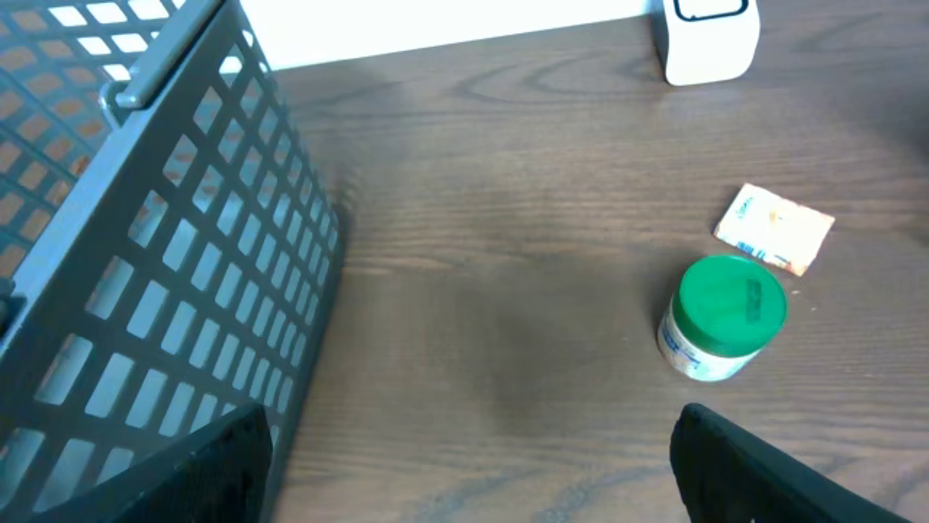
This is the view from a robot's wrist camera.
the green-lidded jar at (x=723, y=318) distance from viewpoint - 30.3 cm
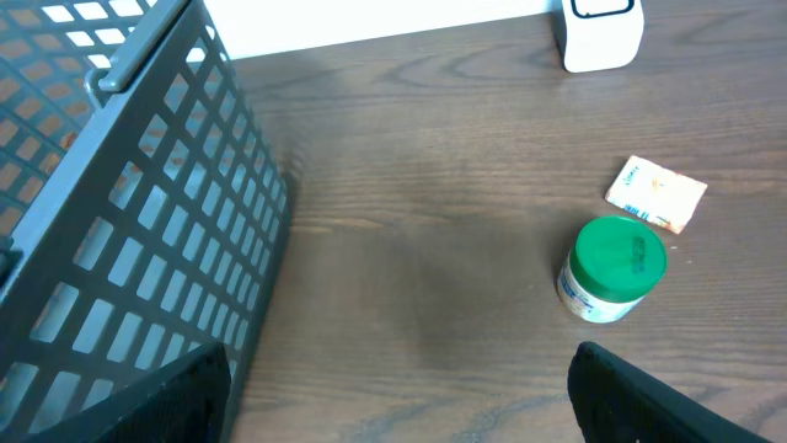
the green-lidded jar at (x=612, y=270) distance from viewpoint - 30.3 cm
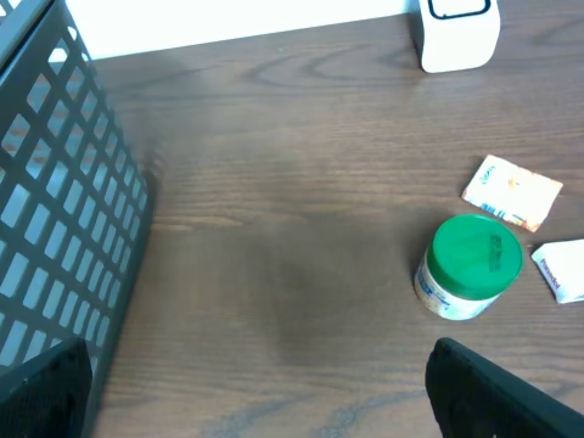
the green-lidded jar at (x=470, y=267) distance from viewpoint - 30.4 cm
